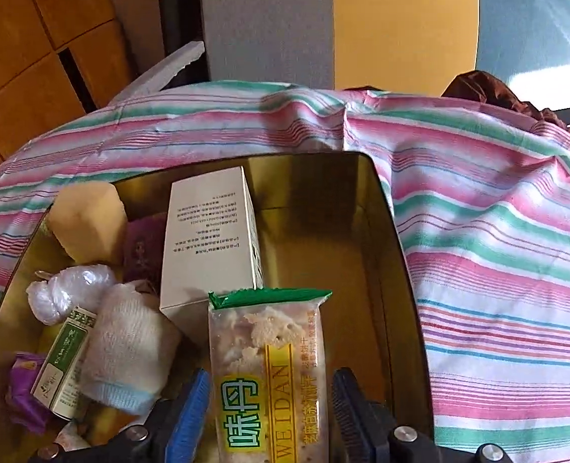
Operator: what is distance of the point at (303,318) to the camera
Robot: Approximately 127 millimetres.
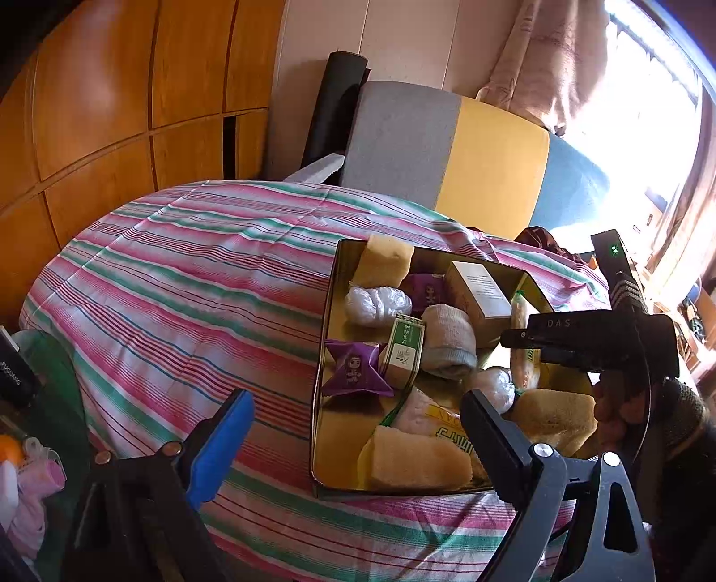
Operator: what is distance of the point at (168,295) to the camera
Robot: Approximately 285 millimetres.
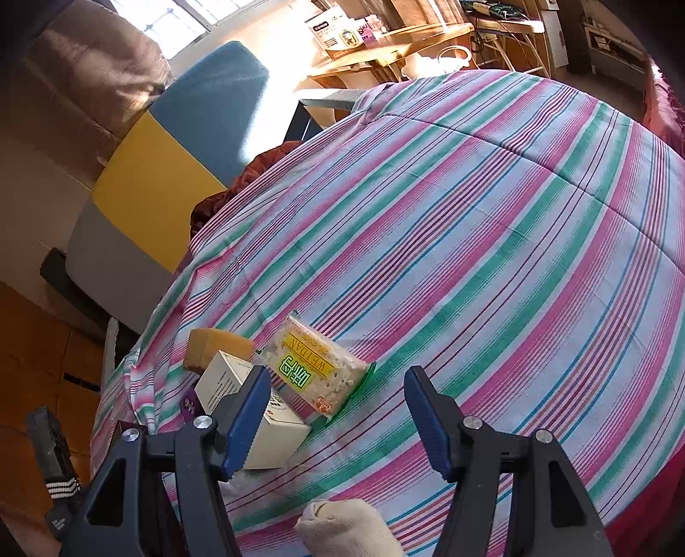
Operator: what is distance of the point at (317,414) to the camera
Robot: Approximately 198 millimetres.
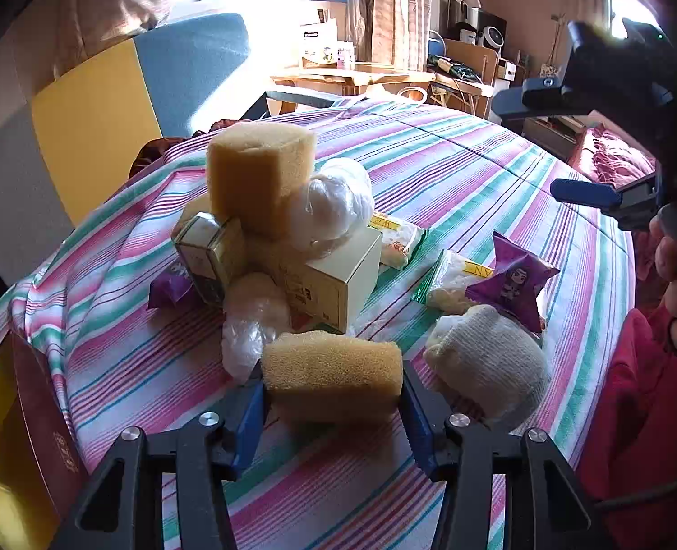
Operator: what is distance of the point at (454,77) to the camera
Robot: Approximately 1227 millimetres.
